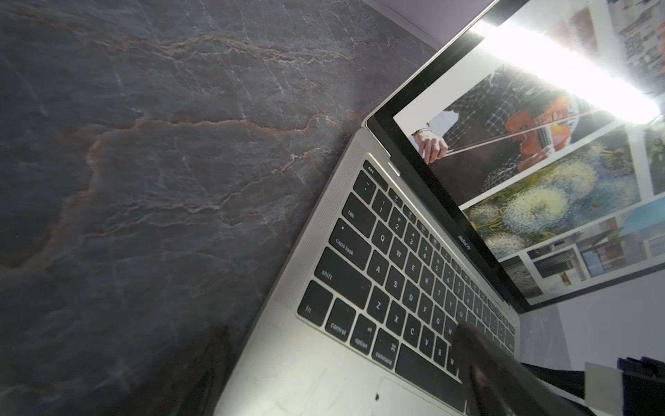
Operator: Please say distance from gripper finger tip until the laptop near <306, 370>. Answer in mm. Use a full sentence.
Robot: The laptop near <306, 370> sits 31 millimetres from the gripper's fingertips.
